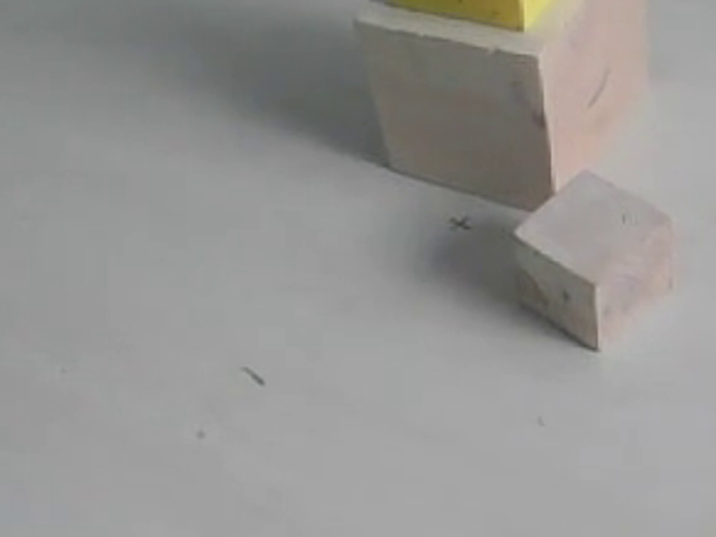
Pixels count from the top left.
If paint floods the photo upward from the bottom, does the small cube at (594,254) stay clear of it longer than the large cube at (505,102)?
no
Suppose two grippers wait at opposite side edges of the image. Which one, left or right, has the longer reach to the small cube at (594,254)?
left
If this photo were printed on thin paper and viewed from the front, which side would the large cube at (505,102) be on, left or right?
right
